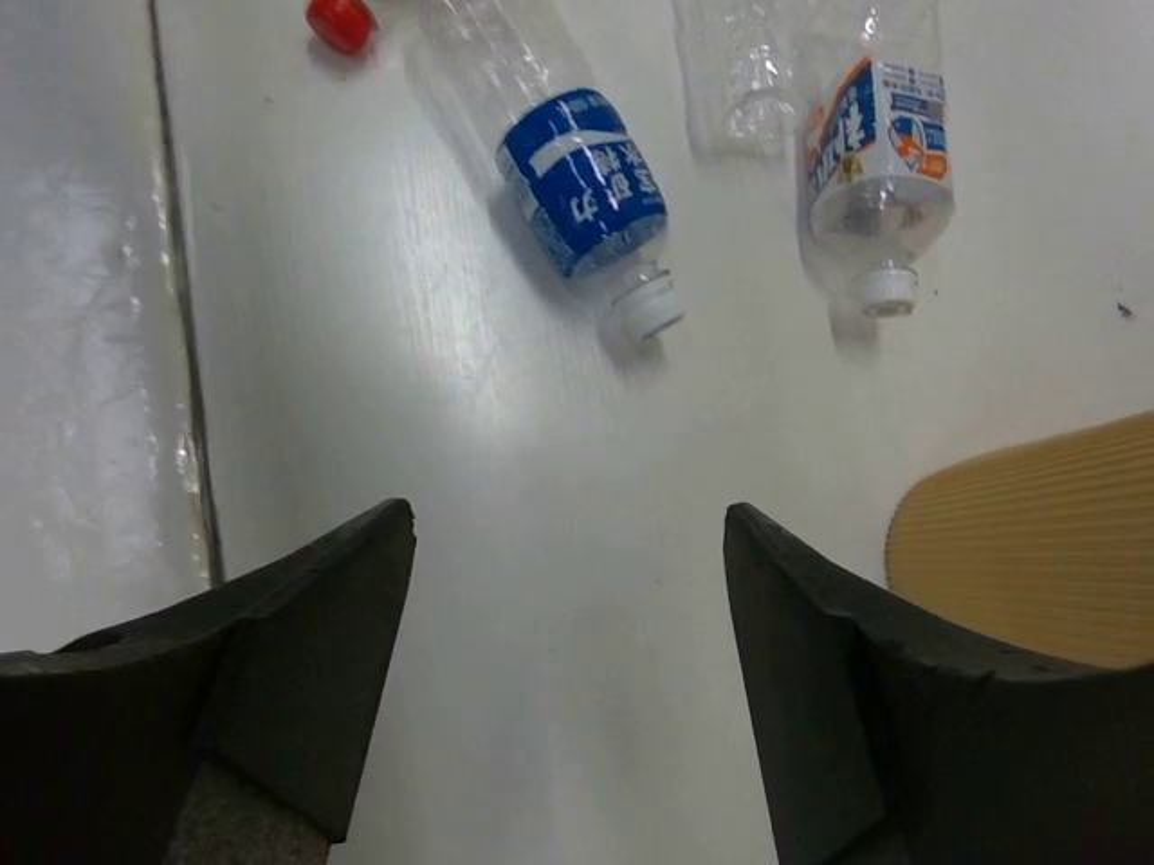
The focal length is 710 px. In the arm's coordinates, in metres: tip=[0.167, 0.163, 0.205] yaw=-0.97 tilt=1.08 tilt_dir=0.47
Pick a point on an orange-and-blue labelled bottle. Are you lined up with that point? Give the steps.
Orange-and-blue labelled bottle: at (879, 152)
Going straight down, the gripper lands at: (483, 545)
Offset right in the image: about 0.188 m
Offset up in the image: about 0.198 m
Image right, in the arm's axes = (cos(yaw), sin(yaw)) = (cos(-0.97), sin(-0.97)) = (0.565, -0.825)
Image up, in the arm's axes = (-sin(yaw), cos(yaw)) = (0.825, 0.565)
Move = offset right * image right + offset up * image up = 0.188 * (0.565, -0.825) + 0.198 * (0.825, 0.565) = (0.270, -0.043) m
Target = tip + move = (0.167, 0.163) + (0.270, -0.043) = (0.437, 0.120) m
Distance to move = sqrt(0.270^2 + (-0.043)^2) = 0.273 m
Lined up (within 0.02 m)? 0.273 >= 0.02, so no
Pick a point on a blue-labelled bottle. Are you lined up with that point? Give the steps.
Blue-labelled bottle: at (574, 181)
Going straight down, the gripper lands at: (483, 545)
Offset right in the image: about 0.029 m
Offset up in the image: about 0.159 m
Image right, in the arm's axes = (cos(yaw), sin(yaw)) = (cos(-0.97), sin(-0.97)) = (0.565, -0.825)
Image up, in the arm's axes = (-sin(yaw), cos(yaw)) = (0.825, 0.565)
Move = offset right * image right + offset up * image up = 0.029 * (0.565, -0.825) + 0.159 * (0.825, 0.565) = (0.148, 0.066) m
Target = tip + move = (0.167, 0.163) + (0.148, 0.066) = (0.315, 0.229) m
Distance to move = sqrt(0.148^2 + 0.066^2) = 0.162 m
Lined up (within 0.02 m)? 0.162 >= 0.02, so no
